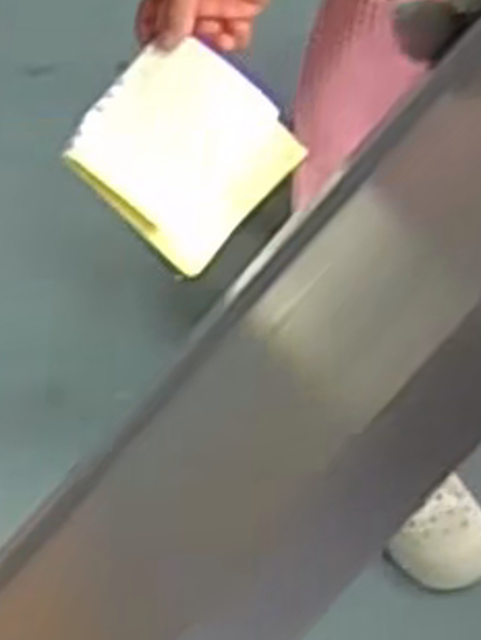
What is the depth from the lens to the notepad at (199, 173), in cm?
98.3
